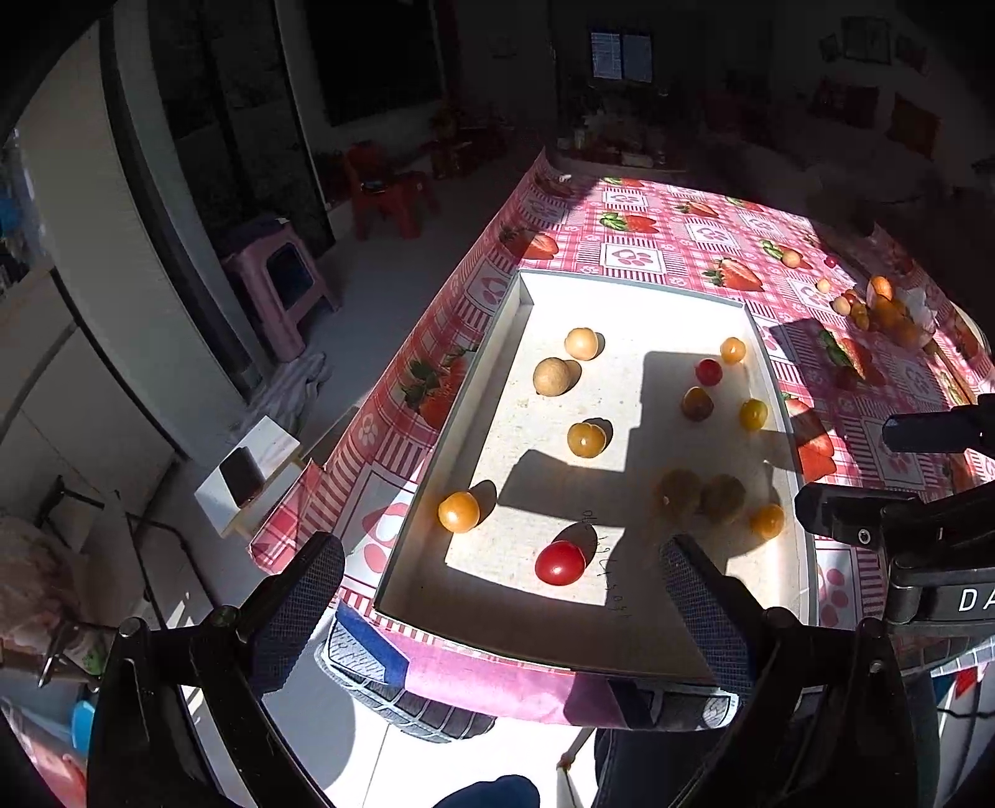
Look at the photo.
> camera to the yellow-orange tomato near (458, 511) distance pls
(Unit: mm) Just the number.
189
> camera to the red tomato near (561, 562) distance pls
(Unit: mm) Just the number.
166
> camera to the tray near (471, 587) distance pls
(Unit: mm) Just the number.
180
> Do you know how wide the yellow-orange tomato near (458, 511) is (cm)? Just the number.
2.1
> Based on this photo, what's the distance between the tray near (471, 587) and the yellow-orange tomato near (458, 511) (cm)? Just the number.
3.9
